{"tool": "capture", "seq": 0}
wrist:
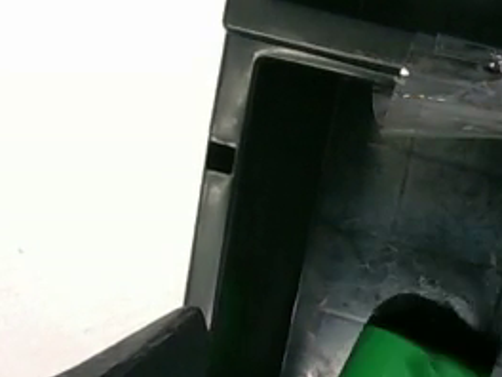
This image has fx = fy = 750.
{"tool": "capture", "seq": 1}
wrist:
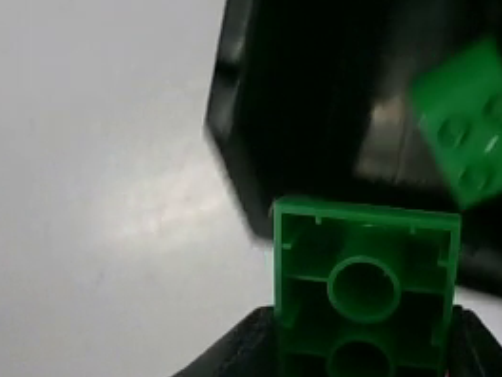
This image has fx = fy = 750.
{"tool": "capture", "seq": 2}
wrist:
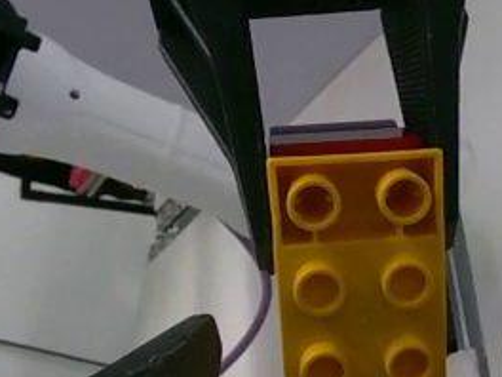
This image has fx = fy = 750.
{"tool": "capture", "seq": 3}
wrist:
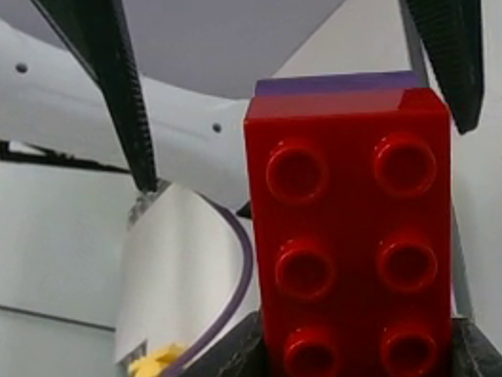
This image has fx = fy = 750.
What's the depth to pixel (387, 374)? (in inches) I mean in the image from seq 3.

Depth: 4.9 in.

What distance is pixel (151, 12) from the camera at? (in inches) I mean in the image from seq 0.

Depth: 10.2 in.

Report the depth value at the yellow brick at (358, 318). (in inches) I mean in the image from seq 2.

About 5.4 in from the camera.

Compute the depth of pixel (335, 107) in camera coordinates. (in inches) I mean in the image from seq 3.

It's about 4.6 in away.

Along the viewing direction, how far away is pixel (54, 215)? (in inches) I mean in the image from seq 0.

Pixel (54, 215) sits about 11.3 in away.

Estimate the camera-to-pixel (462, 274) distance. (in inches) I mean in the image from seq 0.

Its depth is about 9.4 in.

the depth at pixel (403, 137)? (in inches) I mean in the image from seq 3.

It's about 4.4 in away.

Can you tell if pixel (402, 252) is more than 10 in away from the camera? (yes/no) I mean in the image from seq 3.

no

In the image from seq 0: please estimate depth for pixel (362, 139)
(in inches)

Approximately 9.5 in.

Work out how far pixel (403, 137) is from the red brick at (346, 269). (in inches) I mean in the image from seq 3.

About 0.9 in.

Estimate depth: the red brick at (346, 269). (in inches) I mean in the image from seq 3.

The camera is 4.7 in from the red brick at (346, 269).

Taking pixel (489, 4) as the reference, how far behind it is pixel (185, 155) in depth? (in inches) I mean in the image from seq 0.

Pixel (185, 155) is 1.8 in farther back.

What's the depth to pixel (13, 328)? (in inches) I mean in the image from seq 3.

91.7 in or so.

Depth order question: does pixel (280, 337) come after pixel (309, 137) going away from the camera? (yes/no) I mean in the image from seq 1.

no

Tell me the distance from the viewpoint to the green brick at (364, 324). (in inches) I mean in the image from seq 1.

Around 5.4 in.

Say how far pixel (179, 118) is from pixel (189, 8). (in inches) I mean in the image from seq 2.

Just about 14.8 in.

